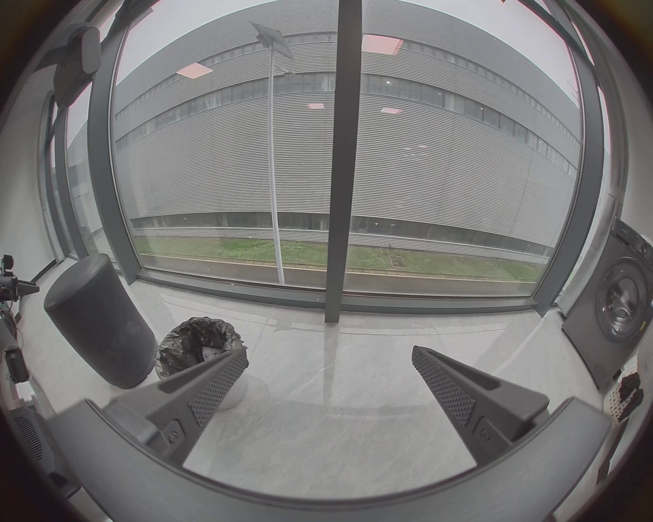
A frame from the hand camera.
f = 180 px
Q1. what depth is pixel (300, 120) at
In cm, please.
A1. Pixel (300, 120) sits about 47.8 cm away.

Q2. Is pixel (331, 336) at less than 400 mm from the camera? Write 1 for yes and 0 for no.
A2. 0

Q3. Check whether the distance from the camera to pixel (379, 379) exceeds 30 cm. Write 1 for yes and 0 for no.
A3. 1

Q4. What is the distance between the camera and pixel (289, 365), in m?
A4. Pixel (289, 365) sits about 0.582 m away.

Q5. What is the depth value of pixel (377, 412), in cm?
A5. About 44.1 cm from the camera.

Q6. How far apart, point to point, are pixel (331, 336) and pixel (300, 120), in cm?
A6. approx 81.1 cm

